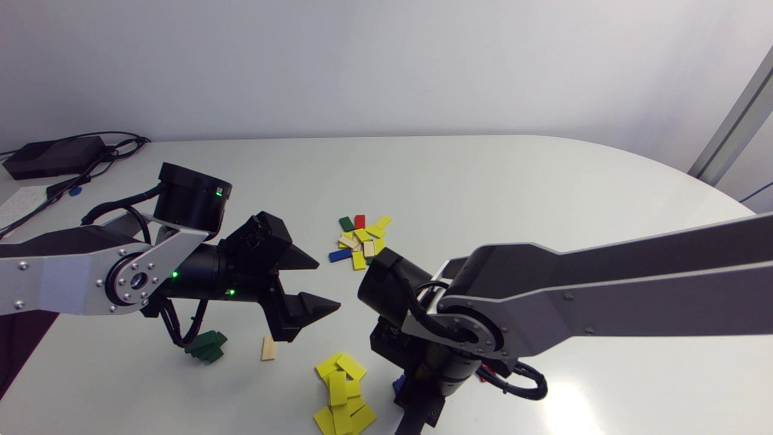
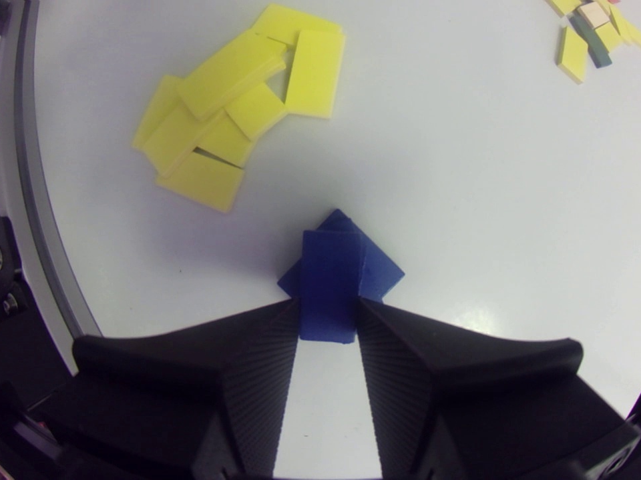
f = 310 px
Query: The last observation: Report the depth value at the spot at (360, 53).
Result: Roughly 12.8 cm from the viewpoint.
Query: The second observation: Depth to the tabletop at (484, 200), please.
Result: It's 13.2 cm away.
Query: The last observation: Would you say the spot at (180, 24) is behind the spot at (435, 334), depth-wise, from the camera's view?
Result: yes
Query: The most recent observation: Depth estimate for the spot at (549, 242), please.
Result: I'd say 13.2 cm.
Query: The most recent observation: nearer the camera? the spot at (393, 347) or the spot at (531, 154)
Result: The spot at (393, 347), it seems.
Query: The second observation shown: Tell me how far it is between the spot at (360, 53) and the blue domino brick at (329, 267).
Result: Estimated: 10.3 cm.
